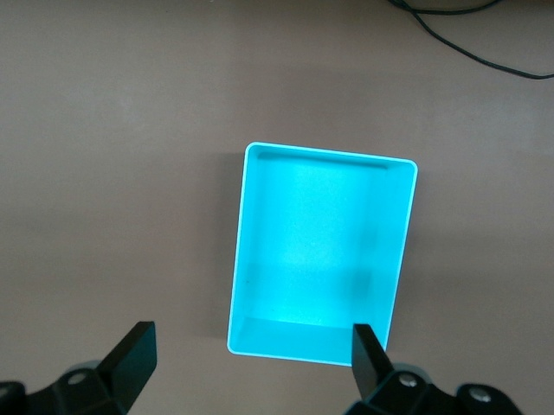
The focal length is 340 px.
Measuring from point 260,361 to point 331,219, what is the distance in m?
0.299

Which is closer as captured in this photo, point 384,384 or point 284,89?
point 384,384

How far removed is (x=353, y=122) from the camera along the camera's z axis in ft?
1.842

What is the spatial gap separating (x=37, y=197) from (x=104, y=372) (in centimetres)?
60.3

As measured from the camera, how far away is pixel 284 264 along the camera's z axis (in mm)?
593

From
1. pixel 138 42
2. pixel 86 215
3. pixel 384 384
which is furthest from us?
pixel 86 215

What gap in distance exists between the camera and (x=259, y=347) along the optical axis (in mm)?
523

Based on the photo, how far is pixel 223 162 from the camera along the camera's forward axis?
1.881ft

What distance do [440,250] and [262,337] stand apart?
34.3 cm

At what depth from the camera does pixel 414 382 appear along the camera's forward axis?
0.102m

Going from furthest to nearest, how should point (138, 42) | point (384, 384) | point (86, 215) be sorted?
point (86, 215) → point (138, 42) → point (384, 384)

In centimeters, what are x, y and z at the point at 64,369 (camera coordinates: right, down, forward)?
(-40.7, 30.6, 63.0)

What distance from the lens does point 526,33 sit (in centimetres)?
53.9

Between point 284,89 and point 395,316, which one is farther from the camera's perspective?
point 395,316

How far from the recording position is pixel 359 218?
1.904 ft

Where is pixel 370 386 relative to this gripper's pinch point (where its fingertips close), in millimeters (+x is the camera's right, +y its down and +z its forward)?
(43, 4, -45)

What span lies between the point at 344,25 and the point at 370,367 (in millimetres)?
557

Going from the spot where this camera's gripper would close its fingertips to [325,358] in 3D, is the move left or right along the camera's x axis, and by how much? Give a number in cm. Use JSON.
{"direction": "right", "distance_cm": 8.2}

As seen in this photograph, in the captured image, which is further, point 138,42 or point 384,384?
point 138,42

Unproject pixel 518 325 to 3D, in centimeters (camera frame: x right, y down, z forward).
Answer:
(43.8, 21.4, 60.6)

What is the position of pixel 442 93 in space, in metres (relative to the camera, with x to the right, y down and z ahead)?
(0.273, -0.192, 0.554)

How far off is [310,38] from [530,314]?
624 millimetres

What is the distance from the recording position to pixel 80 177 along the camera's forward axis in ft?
1.903

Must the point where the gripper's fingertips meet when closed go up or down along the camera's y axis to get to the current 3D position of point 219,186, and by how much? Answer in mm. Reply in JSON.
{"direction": "up", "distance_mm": 99}

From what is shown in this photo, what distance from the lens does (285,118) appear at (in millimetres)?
562

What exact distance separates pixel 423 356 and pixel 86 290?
24.95 inches

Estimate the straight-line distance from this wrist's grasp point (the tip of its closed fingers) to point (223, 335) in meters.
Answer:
0.493
